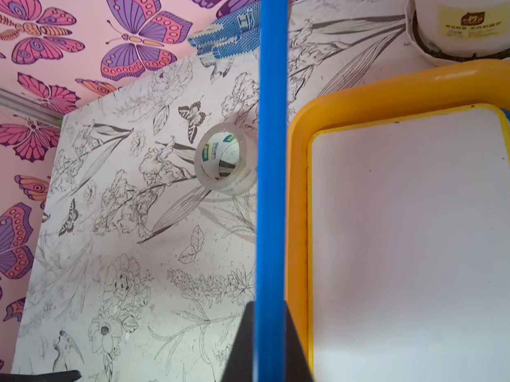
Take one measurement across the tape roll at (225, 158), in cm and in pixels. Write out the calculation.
Real size ≈ 10.4 cm
Opposite edges: (224, 193), (227, 123)
Size in pixels = sqrt((227 - 224)^2 + (193 - 123)^2) = 70 px
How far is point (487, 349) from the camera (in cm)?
25.4
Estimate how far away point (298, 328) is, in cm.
30.7
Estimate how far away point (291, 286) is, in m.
0.312
